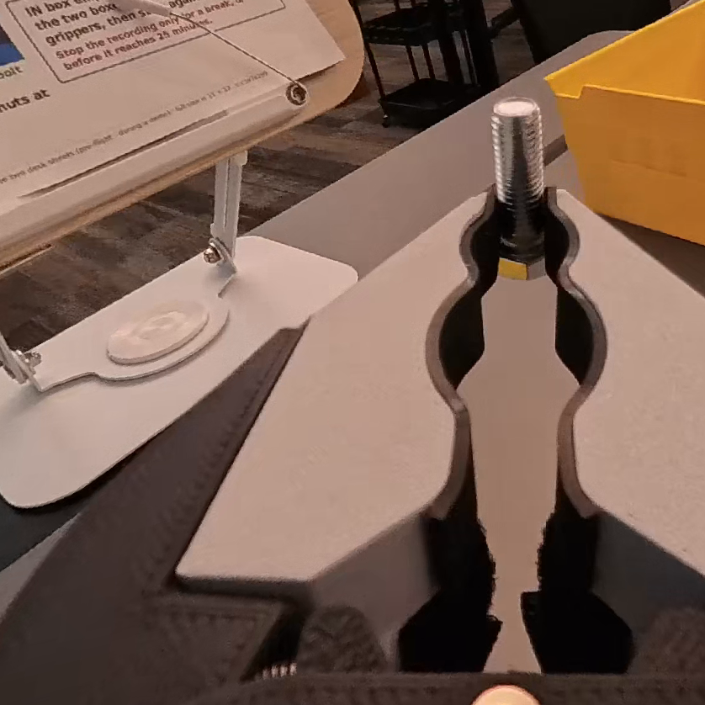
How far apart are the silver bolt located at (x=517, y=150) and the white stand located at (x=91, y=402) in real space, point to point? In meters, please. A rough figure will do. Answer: ~0.38 m
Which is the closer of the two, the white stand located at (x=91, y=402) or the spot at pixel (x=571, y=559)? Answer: The spot at pixel (x=571, y=559)
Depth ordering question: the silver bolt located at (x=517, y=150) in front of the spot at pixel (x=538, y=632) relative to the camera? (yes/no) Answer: Yes
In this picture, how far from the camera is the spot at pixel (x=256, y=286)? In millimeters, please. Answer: ~510 mm
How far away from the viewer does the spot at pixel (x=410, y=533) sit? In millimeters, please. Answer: ~73 mm
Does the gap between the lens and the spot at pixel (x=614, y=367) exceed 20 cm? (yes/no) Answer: No
